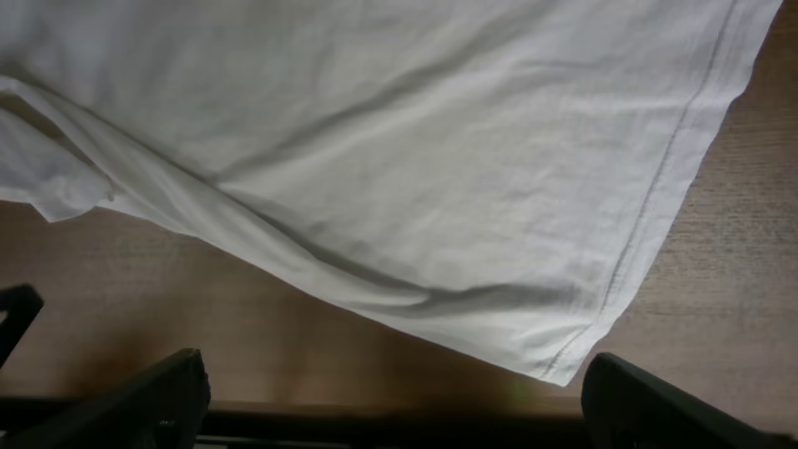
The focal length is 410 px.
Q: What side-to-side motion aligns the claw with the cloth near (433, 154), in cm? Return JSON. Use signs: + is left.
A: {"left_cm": -2.1}
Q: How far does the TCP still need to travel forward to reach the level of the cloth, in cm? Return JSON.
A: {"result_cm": 16.2}
